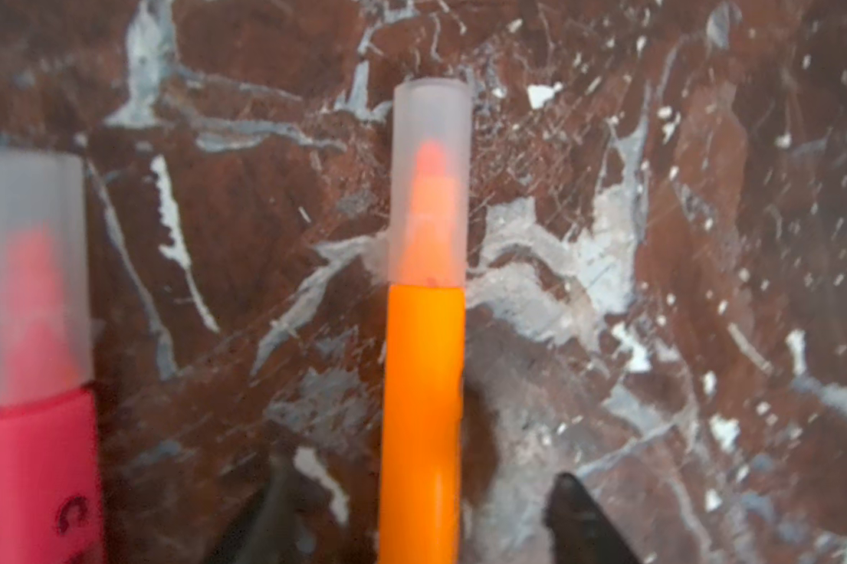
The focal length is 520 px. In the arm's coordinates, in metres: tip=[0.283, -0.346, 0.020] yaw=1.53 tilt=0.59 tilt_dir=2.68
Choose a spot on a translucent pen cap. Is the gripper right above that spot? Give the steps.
Translucent pen cap: at (27, 198)
Going straight down, the gripper lands at: (420, 502)
Gap right in the picture: about -0.064 m
Gap up in the picture: about 0.051 m
Picture right, in the arm's axes = (cos(yaw), sin(yaw)) = (cos(1.53), sin(1.53)) = (0.041, 0.999)
Picture up, in the arm's axes = (-sin(yaw), cos(yaw)) = (-0.999, 0.041)
Move = gap right * picture right + gap up * picture up = -0.064 * (0.041, 0.999) + 0.051 * (-0.999, 0.041) = (-0.054, -0.062) m
New position = tip + move = (0.283, -0.346) + (-0.054, -0.062) = (0.229, -0.408) m
Distance to move = sqrt((-0.054)^2 + (-0.062)^2) = 0.082 m
Lined up (within 0.02 m)? 0.082 >= 0.02, so no
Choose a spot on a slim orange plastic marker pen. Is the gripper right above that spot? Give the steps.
Slim orange plastic marker pen: at (431, 103)
Going straight down, the gripper lands at: (420, 502)
Gap right in the picture: about 0.002 m
Gap up in the picture: about 0.069 m
Picture right, in the arm's axes = (cos(yaw), sin(yaw)) = (cos(1.53), sin(1.53)) = (0.041, 0.999)
Picture up, in the arm's axes = (-sin(yaw), cos(yaw)) = (-0.999, 0.041)
Move = gap right * picture right + gap up * picture up = 0.002 * (0.041, 0.999) + 0.069 * (-0.999, 0.041) = (-0.069, 0.005) m
New position = tip + move = (0.283, -0.346) + (-0.069, 0.005) = (0.214, -0.341) m
Distance to move = sqrt((-0.069)^2 + 0.005^2) = 0.069 m
Lined up (within 0.02 m)? 0.069 >= 0.02, so no
